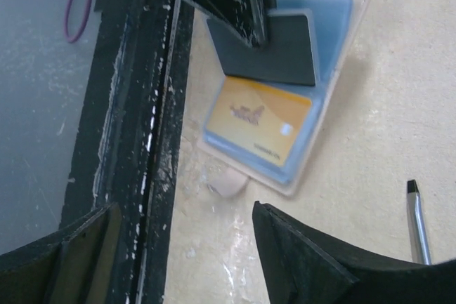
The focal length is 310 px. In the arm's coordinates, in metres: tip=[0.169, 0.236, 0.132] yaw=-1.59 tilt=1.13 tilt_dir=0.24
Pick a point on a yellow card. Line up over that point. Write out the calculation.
Yellow card: at (258, 116)
Going straight down, the gripper lands at: (257, 209)
Gap right in the image ~ 0.011 m
Gap up in the image ~ 0.074 m
Image right, in the arm's axes = (cos(yaw), sin(yaw)) = (cos(-1.59), sin(-1.59)) = (-0.019, -1.000)
Image up, in the arm's axes = (-sin(yaw), cos(yaw)) = (1.000, -0.019)
Move = gap right * image right + gap up * image up = 0.011 * (-0.019, -1.000) + 0.074 * (1.000, -0.019) = (0.074, -0.012) m
Target = tip + move = (0.169, 0.236) + (0.074, -0.012) = (0.243, 0.224) m
Distance to move = sqrt(0.074**2 + (-0.012)**2) = 0.075 m
Lined up before moving (within 0.02 m)? 0.075 >= 0.02, so no
